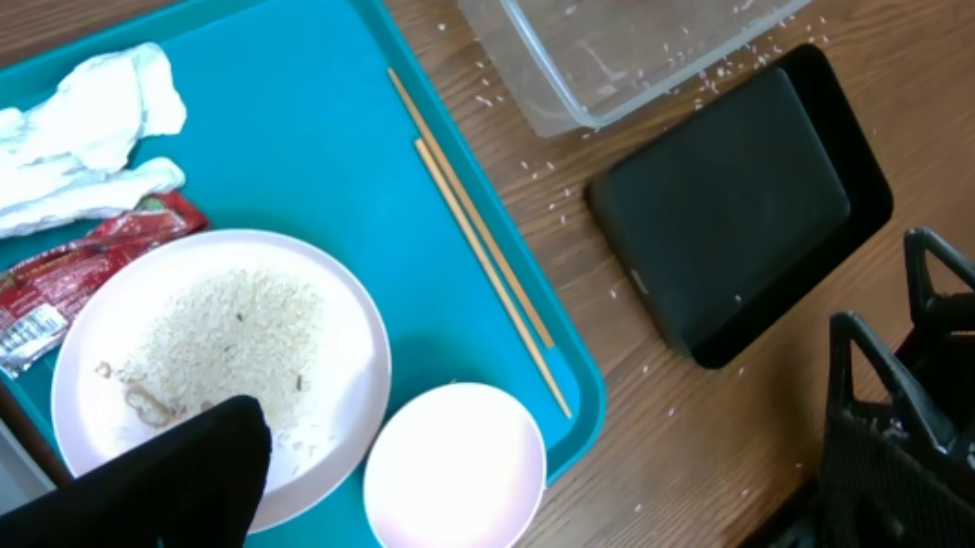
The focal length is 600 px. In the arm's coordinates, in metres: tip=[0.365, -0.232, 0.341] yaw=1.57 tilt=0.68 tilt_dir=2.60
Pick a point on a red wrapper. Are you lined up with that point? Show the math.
Red wrapper: at (17, 315)
Spot straight below the gripper: (356, 318)
Gap right in the picture ≈ -0.182 m
Gap up in the picture ≈ 0.003 m
Picture right, in the arm's axes = (cos(yaw), sin(yaw)) = (cos(1.57), sin(1.57)) = (0.001, 1.000)
Picture up, in the arm's axes = (-sin(yaw), cos(yaw)) = (-1.000, 0.001)
Move = gap right × picture right + gap up × picture up = -0.182 × (0.001, 1.000) + 0.003 × (-1.000, 0.001) = (-0.003, -0.182) m
Goal = tip + move = (0.365, -0.232) + (-0.003, -0.182) = (0.362, -0.414) m
Length of the move = √((-0.003)² + (-0.182)²) = 0.182 m
Lined up (within 0.02 m)? 0.182 ≥ 0.02, so no
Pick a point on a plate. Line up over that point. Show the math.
Plate: at (98, 425)
Spot straight below the gripper: (356, 318)
Gap right in the picture ≈ -0.142 m
Gap up in the picture ≈ -0.061 m
Picture right, in the arm's axes = (cos(yaw), sin(yaw)) = (cos(1.57), sin(1.57)) = (0.001, 1.000)
Picture up, in the arm's axes = (-sin(yaw), cos(yaw)) = (-1.000, 0.001)
Move = gap right × picture right + gap up × picture up = -0.142 × (0.001, 1.000) + (-0.061) × (-1.000, 0.001) = (0.061, -0.142) m
Goal = tip + move = (0.365, -0.232) + (0.061, -0.142) = (0.426, -0.374) m
Length of the move = √(0.061² + (-0.142)²) = 0.155 m
Lined up already (within 0.02 m)? 0.155 ≥ 0.02, so no
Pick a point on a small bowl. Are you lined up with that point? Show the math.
Small bowl: at (455, 484)
Spot straight below the gripper: (356, 318)
Gap right in the picture ≈ 0.071 m
Gap up in the picture ≈ -0.117 m
Picture right, in the arm's axes = (cos(yaw), sin(yaw)) = (cos(1.57), sin(1.57)) = (0.001, 1.000)
Picture up, in the arm's axes = (-sin(yaw), cos(yaw)) = (-1.000, 0.001)
Move = gap right × picture right + gap up × picture up = 0.071 × (0.001, 1.000) + (-0.117) × (-1.000, 0.001) = (0.117, 0.071) m
Goal = tip + move = (0.365, -0.232) + (0.117, 0.071) = (0.482, -0.161) m
Length of the move = √(0.117² + 0.071²) = 0.137 m
Lined up (within 0.02 m)? 0.137 ≥ 0.02, so no
